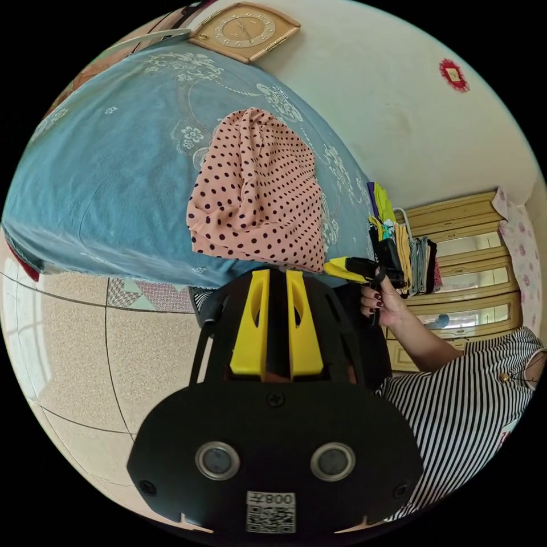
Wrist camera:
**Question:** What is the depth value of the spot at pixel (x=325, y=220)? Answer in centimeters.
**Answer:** 34.9 cm.

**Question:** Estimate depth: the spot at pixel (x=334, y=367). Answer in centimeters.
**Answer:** 6.1 cm.

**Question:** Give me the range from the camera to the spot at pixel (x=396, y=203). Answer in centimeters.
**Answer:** 115.7 cm.

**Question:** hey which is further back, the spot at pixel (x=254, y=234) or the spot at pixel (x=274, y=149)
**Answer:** The spot at pixel (x=274, y=149).

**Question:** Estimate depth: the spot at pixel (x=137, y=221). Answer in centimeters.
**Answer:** 11.2 cm.

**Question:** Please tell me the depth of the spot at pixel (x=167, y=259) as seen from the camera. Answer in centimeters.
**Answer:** 15.1 cm.

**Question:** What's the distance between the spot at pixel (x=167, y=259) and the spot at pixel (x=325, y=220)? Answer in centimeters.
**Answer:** 32.5 cm.

